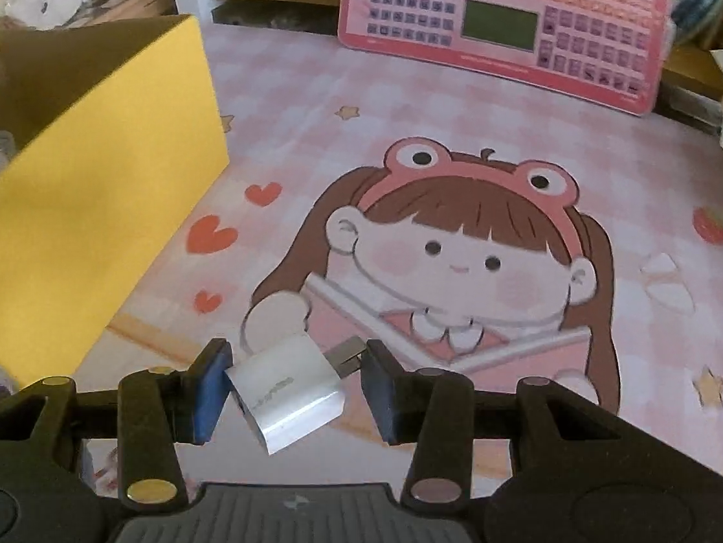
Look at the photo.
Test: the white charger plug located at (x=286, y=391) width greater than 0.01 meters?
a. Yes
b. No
a

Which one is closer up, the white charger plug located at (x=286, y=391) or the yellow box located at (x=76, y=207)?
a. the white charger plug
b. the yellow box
a

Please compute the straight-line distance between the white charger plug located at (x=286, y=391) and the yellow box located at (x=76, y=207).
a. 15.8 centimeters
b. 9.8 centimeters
a

